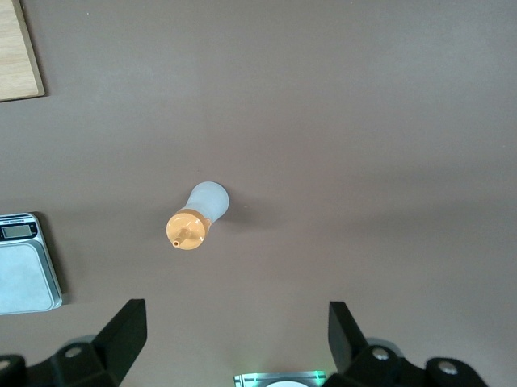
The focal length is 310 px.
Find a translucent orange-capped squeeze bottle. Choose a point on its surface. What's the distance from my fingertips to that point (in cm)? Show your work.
Where the fingertips would meet: at (239, 308), depth ≈ 16.4 cm
Translucent orange-capped squeeze bottle: at (207, 205), depth ≈ 46.6 cm
Ahead = object depth − fingertip depth = 46.6 − 16.4 = 30.2 cm
Right of the fingertips ≈ -6.8 cm
Down from the fingertips ≈ -4.4 cm
Total distance = √(ahead² + right² + down²) = √(30.2² + (-6.8)² + (-4.4)²) = 31.3 cm
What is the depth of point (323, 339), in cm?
63.9
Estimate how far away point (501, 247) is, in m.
0.569
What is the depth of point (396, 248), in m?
0.579
